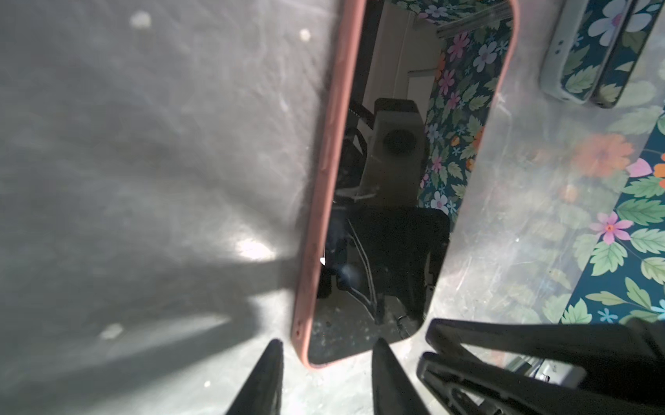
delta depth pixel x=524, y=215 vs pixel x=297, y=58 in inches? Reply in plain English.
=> The additional distance from the camera to pixel x=524, y=215, beyond pixel x=297, y=58, is 6.2 inches.
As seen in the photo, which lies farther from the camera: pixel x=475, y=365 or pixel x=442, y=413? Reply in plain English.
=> Checking pixel x=475, y=365 against pixel x=442, y=413, the farther from the camera turns out to be pixel x=442, y=413.
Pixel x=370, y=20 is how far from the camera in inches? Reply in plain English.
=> Measured from the camera, pixel x=370, y=20 is 3.3 inches away.
